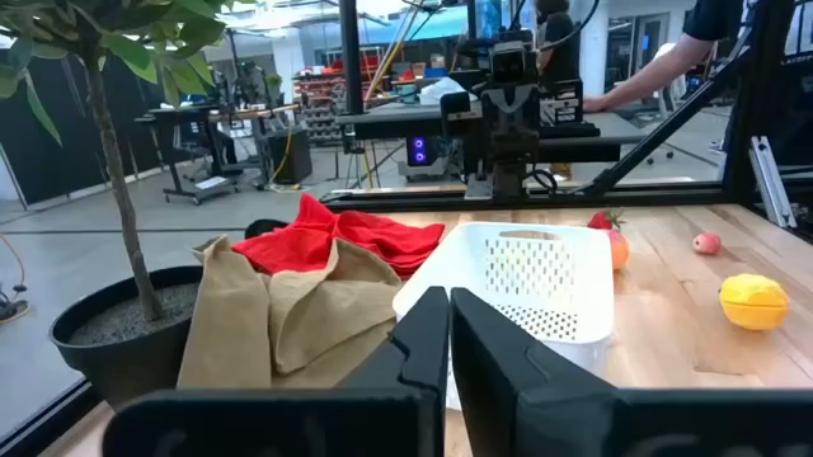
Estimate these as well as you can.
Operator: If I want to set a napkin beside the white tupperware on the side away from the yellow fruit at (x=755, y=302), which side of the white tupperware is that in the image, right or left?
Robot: left
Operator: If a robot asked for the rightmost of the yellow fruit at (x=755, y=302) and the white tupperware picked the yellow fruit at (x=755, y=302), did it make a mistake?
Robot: no
